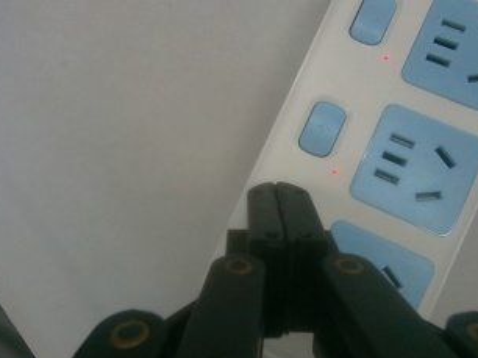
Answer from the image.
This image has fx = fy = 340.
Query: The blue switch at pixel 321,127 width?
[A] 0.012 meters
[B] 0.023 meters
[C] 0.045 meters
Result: A
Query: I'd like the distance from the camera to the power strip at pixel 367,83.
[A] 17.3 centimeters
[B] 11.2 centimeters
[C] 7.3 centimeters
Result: B
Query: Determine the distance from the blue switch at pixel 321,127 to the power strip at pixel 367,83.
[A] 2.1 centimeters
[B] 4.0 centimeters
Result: A
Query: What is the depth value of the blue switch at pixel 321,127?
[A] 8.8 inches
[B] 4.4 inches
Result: B
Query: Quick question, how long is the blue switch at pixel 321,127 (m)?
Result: 0.018 meters
